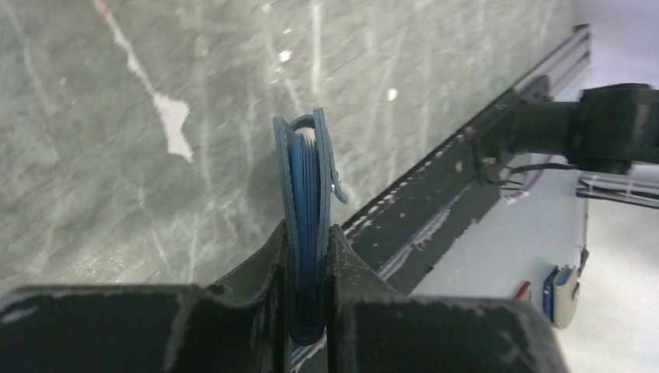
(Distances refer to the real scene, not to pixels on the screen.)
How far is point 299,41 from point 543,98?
0.406 m

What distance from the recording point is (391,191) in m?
0.304

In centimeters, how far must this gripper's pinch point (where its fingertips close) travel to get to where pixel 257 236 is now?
8.9

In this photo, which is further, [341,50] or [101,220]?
[341,50]

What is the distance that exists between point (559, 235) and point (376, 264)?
0.531 meters

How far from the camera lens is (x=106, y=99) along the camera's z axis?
6.32 inches

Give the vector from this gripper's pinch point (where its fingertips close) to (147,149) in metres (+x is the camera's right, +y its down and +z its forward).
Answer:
(-0.089, -0.038, 0.026)

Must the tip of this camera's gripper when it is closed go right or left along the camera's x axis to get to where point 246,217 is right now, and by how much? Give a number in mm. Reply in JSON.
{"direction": "left", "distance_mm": 47}

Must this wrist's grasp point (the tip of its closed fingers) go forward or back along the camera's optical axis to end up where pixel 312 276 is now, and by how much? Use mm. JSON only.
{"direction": "back", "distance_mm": 63}

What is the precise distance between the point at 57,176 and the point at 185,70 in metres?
0.080

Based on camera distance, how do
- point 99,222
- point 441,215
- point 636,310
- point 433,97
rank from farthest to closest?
point 636,310, point 441,215, point 433,97, point 99,222

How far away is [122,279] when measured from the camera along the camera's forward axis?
178mm

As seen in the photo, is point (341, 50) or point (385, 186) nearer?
point (341, 50)

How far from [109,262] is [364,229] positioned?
0.187 metres

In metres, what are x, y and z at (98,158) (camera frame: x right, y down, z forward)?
(-0.112, -0.015, 0.162)

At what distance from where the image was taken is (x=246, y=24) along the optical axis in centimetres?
19.6

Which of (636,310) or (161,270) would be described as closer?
(161,270)

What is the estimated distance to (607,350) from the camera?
1064 millimetres

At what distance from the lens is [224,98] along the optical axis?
196mm

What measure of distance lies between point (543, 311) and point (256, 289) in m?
0.747

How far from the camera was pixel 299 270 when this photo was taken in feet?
0.297

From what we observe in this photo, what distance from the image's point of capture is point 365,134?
27.3 cm

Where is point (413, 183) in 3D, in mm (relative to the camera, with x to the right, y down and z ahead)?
(81, -5, 321)

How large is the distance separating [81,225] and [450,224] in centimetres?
33.2

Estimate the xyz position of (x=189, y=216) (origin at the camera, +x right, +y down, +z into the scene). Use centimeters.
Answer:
(-8.1, 1.6, 19.5)

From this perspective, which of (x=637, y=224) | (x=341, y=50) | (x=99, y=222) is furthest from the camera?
(x=637, y=224)

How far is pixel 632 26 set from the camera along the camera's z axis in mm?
514
